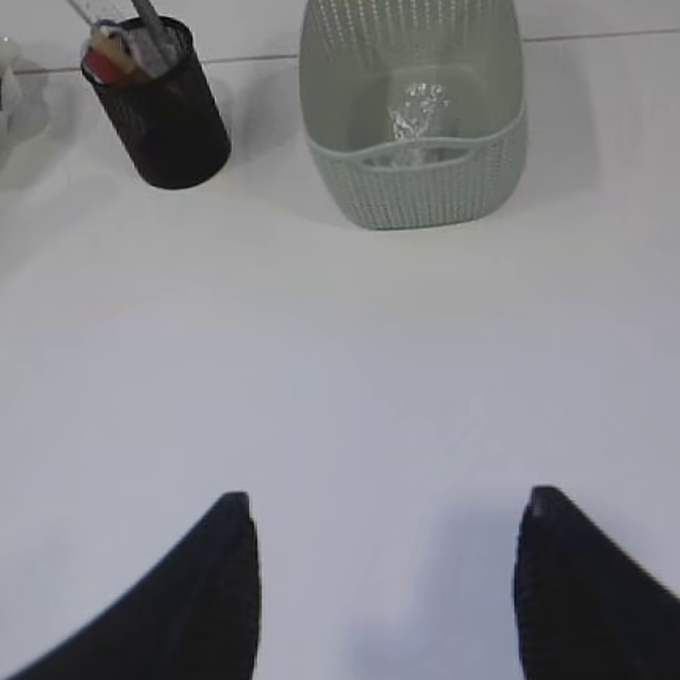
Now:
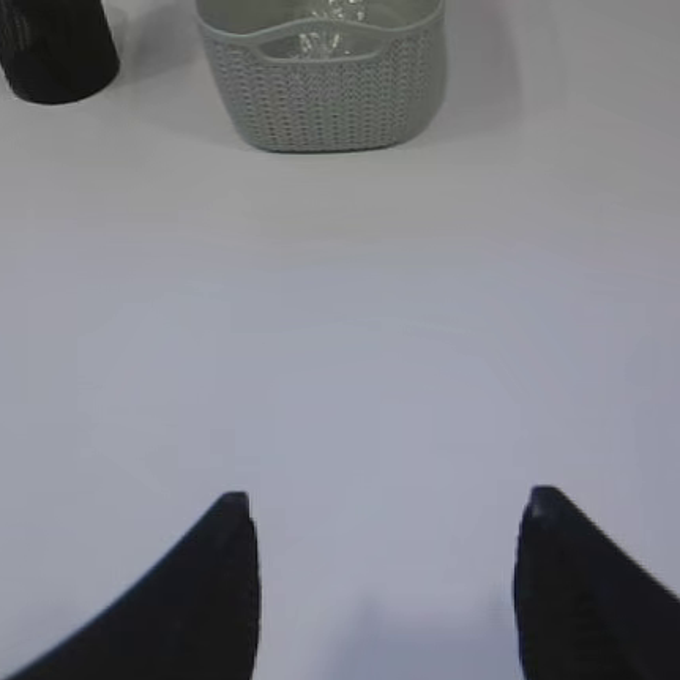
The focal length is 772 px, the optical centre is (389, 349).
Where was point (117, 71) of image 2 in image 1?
[229, 153]
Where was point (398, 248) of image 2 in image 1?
[490, 325]
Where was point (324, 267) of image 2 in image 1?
[425, 347]
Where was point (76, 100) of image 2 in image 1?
[195, 184]
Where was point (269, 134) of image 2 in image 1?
[369, 219]
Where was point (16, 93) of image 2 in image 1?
[143, 178]
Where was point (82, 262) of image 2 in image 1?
[221, 349]
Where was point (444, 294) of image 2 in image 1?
[532, 371]
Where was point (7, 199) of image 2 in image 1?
[151, 289]
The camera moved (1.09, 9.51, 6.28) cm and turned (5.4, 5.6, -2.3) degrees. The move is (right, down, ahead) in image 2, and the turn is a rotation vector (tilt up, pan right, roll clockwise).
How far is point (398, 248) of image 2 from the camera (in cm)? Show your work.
Same point in image 1: (490, 325)
Lens distortion: small
With the camera's turn undone = (490, 325) rotated by (-5.4, -5.6, 2.3) degrees = (413, 400)
Shift in y = 400 - 248 = 152 px
Pixels from centre = 400 - 349 = 51 px
Depth = (focal length · move down - pixels from centre · move ahead) / shift = (772 · 9.51 - 51 · 6.28) / 152 = (7341.72 - 320.28) / 152 = 7021.44 / 152 = 46.2 cm
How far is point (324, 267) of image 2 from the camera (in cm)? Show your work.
Same point in image 1: (425, 347)
Lens distortion: small
With the camera's turn undone = (425, 347) rotated by (-5.4, -5.6, 2.3) degrees = (348, 420)
Shift in y = 420 - 267 = 153 px
Pixels from centre = 420 - 349 = 71 px
Depth = (focal length · move down - pixels from centre · move ahead) / shift = (772 · 9.51 - 71 · 6.28) / 153 = (7341.72 - 445.88) / 153 = 6895.84 / 153 = 45.1 cm
